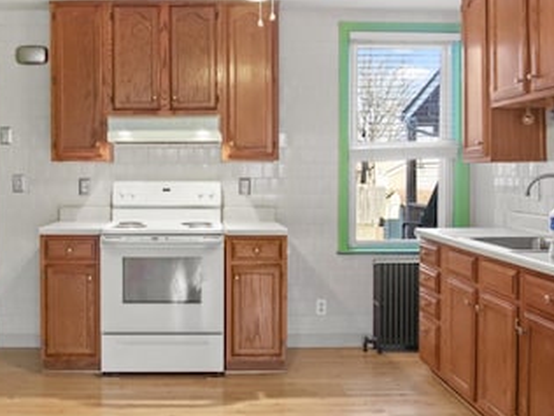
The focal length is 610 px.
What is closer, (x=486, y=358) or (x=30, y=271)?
(x=486, y=358)

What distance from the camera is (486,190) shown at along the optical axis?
4534mm

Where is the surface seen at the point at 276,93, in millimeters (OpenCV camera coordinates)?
(-14, -797, 4229)

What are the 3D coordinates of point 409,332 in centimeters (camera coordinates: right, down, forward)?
(93, 89, 458)

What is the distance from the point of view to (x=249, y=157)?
4257mm

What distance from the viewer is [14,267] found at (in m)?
4.32

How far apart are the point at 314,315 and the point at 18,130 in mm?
2575

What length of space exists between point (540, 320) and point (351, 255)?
1.98 m

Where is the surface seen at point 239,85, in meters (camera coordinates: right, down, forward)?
(-0.27, -0.85, 4.18)

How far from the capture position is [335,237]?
4.60 metres

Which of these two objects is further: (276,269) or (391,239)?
(391,239)

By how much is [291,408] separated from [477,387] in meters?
0.96

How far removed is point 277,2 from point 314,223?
161 centimetres

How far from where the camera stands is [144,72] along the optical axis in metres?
4.07

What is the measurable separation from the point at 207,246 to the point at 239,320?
0.52 m

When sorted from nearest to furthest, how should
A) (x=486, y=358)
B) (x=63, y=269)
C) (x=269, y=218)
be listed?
(x=486, y=358) → (x=63, y=269) → (x=269, y=218)

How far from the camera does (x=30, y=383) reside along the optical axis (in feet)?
11.9

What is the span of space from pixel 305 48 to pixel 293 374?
229 cm

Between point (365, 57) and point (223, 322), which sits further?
point (365, 57)

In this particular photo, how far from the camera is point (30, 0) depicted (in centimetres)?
397

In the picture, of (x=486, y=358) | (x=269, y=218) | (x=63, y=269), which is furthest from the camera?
(x=269, y=218)

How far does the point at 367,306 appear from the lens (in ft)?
15.2

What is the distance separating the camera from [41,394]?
348cm
